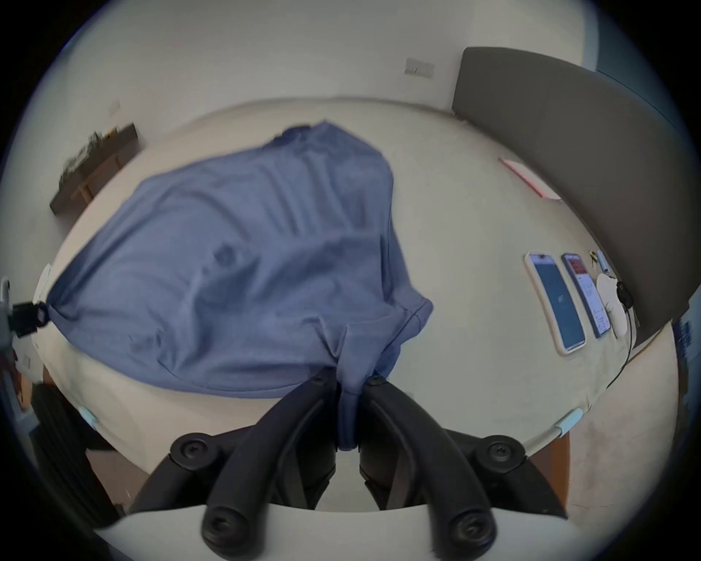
Which object has the greater depth, the point at (x=493, y=375) or the point at (x=497, y=288)?
Answer: the point at (x=497, y=288)
Which object has the greater depth, the point at (x=262, y=281) or the point at (x=507, y=219)?
Answer: the point at (x=507, y=219)
Which object has the greater depth, the point at (x=514, y=285) or the point at (x=398, y=125)?
Answer: the point at (x=398, y=125)
If I'm looking through this camera, how far away is the point at (x=484, y=426)? Roughly is fine.
Answer: around 129 mm
